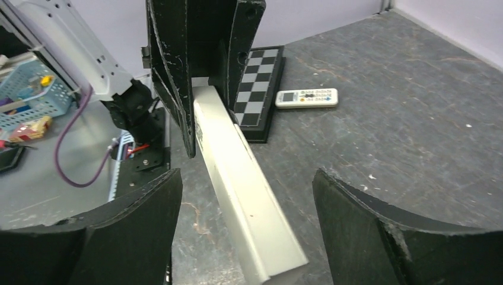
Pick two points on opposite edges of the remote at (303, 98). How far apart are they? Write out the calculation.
Real span ≈ 13.3 cm
Endpoints: (275, 100), (338, 97)
Span in the image = √((338 - 275)² + (100 - 97)²) = 63 px
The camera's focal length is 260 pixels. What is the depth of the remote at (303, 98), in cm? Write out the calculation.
Distance from the camera = focal length × real span / span in the image = 260 × 13.3 / 63 = 54.9 cm
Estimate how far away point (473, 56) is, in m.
0.56
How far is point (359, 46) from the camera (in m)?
0.67
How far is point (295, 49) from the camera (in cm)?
73.1
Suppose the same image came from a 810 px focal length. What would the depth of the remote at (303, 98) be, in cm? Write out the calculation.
Distance from the camera = focal length × real span / span in the image = 810 × 13.3 / 63 = 171.0 cm
